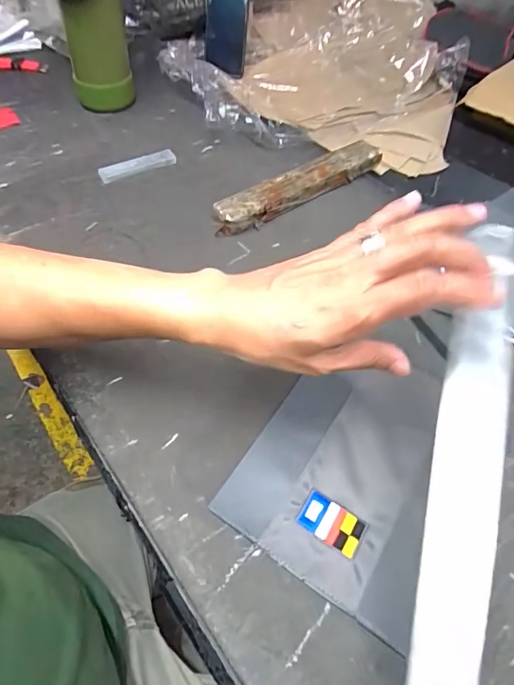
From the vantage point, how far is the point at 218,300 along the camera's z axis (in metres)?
0.278

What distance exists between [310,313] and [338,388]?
17.3 cm

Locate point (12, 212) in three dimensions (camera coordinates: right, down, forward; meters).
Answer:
(-0.328, -0.174, 0.554)

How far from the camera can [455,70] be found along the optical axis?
789 mm

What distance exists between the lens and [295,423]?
390mm

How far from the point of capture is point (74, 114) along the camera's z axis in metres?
0.689

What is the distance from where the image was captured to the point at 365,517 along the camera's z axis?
34.7 cm

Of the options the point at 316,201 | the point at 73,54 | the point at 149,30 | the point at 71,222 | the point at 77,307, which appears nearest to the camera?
the point at 77,307

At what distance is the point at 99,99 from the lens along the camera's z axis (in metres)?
0.699

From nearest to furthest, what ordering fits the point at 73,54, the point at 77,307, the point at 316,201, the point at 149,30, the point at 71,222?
the point at 77,307
the point at 71,222
the point at 316,201
the point at 73,54
the point at 149,30

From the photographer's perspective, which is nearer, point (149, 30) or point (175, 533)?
point (175, 533)

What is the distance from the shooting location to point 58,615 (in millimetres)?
311

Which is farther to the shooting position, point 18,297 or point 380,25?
point 380,25

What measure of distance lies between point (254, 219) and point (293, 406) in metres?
0.261

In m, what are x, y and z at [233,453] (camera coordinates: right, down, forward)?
(-0.022, 0.097, 0.369)

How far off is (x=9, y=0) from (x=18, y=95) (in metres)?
0.366

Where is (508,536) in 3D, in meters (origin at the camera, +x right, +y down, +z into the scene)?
(0.199, 0.155, 0.353)

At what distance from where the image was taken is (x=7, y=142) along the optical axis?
645 millimetres

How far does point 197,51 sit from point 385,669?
96.3cm

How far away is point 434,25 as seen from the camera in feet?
3.189

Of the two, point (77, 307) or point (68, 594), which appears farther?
point (68, 594)

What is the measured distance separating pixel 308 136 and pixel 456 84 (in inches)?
12.92

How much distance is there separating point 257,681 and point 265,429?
0.180 meters
